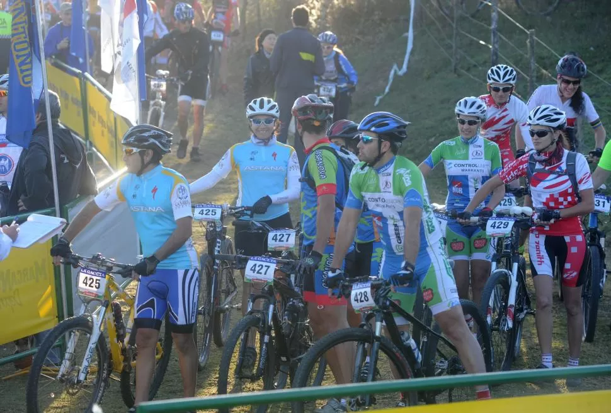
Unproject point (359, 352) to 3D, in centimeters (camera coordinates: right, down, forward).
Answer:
(31, 82, 954)

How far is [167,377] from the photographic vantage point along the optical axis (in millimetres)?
13578

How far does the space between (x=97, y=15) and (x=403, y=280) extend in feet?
97.2

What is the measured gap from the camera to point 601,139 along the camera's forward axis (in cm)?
1781

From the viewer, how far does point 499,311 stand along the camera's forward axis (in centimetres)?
1320

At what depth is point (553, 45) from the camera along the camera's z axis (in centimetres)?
3356

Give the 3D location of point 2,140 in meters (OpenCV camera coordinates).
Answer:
(-2.74, -0.59, 15.33)

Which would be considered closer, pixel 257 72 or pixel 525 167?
pixel 525 167

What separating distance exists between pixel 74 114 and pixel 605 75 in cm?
1133

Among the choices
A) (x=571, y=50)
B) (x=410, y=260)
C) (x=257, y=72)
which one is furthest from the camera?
(x=571, y=50)

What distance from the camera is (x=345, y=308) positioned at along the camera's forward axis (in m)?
11.9

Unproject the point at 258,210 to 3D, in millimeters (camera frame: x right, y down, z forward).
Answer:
(-362, 34, 13109)

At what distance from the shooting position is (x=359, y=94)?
35875 millimetres

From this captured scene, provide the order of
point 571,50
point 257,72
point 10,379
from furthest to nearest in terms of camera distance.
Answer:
point 571,50, point 257,72, point 10,379

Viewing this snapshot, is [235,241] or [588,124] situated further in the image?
[588,124]

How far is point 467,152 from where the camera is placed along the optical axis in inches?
582

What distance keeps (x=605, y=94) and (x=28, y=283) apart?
710 inches

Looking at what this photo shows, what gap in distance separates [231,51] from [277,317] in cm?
3205

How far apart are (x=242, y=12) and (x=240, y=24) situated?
34 centimetres

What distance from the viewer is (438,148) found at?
1495cm

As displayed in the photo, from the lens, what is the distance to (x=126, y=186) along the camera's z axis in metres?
11.3

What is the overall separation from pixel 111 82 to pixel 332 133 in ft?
82.4

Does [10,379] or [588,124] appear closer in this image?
[10,379]
